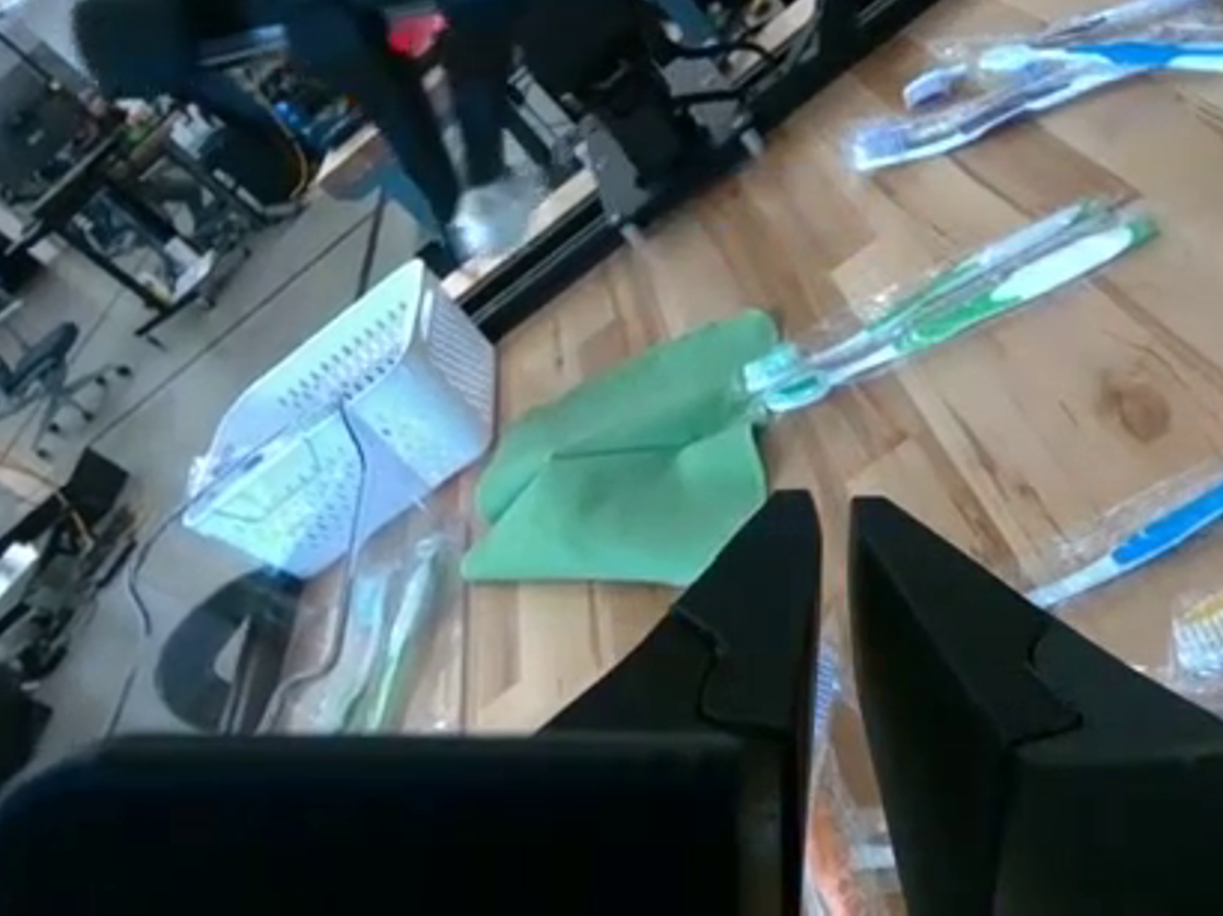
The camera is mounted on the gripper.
the white perforated basket at (x=389, y=383) width	205 millimetres
viewer distance to the green cloth at (x=627, y=484)	468 millimetres
camera range to the white perforated basket at (x=389, y=383)	562 millimetres
